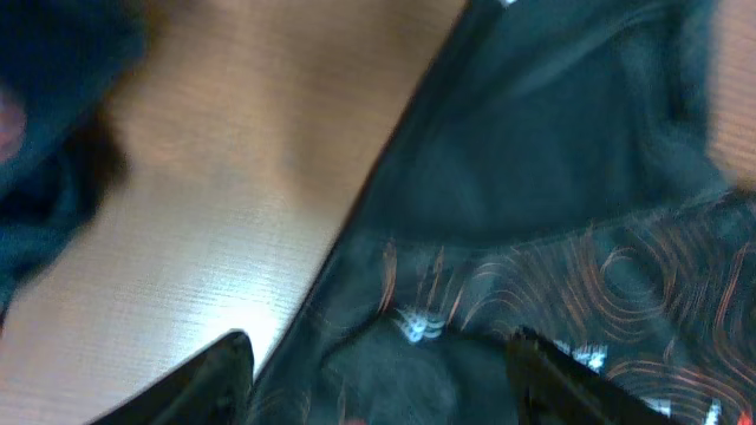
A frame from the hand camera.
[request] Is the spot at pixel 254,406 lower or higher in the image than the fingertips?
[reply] lower
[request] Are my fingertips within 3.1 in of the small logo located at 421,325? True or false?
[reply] false
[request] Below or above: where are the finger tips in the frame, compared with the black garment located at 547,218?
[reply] below
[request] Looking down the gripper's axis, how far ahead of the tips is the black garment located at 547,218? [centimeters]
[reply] 13.5 cm
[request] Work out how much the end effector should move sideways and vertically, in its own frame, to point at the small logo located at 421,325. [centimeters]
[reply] 2.4 cm right, then 8.3 cm down
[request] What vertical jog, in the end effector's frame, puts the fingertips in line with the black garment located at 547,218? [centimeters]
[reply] 3.2 cm down
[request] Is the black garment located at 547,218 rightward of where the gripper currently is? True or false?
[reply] true
